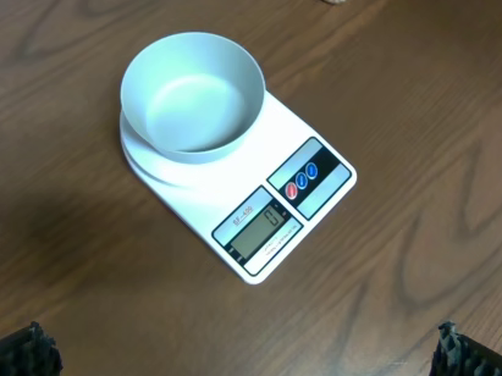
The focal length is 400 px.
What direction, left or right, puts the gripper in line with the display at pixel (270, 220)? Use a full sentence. Relative to the end effector, the display at pixel (270, 220) falls on the right.
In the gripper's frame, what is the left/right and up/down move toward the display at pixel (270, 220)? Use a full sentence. In the gripper's own frame, pointing the fingers straight at the display at pixel (270, 220) calls for a shift of 2.1 cm to the right and 9.3 cm down.
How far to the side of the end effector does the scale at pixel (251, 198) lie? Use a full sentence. Lining my fingers up with the scale takes a sideways move of 0.3 cm to the right.
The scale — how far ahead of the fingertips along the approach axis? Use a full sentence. The gripper's remaining advance to be level with the scale is 26.5 cm.
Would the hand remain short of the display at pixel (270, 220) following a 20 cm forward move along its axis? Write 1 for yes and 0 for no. 1
